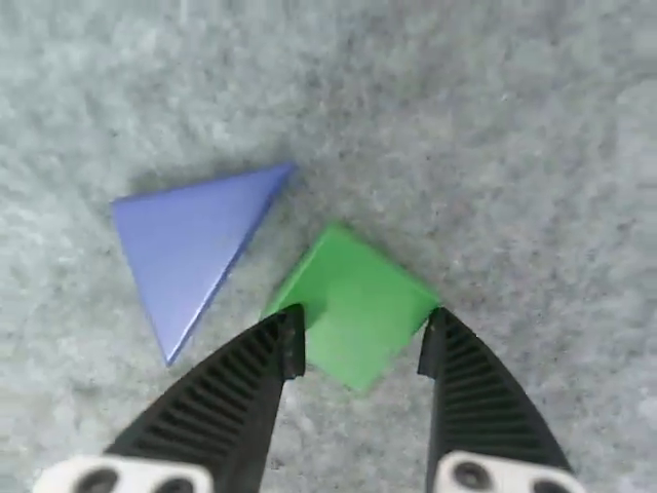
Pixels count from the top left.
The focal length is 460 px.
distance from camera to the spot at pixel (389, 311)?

124 mm

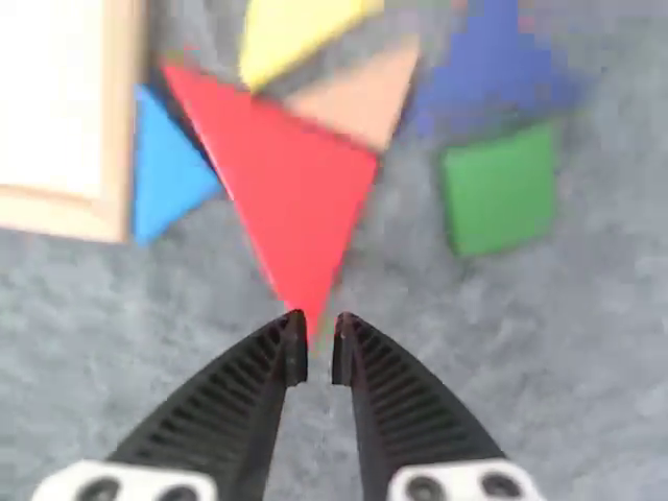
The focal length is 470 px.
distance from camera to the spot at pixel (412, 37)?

157 mm

